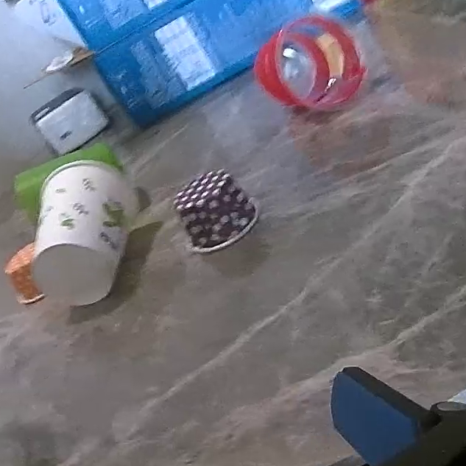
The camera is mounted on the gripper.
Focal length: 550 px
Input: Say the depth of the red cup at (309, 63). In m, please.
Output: 0.376
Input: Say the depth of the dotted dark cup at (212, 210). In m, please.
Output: 0.318
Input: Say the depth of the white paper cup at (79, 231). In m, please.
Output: 0.336
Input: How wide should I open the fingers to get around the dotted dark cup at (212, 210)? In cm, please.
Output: 4.3
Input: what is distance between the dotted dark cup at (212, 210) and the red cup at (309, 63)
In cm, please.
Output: 14.9
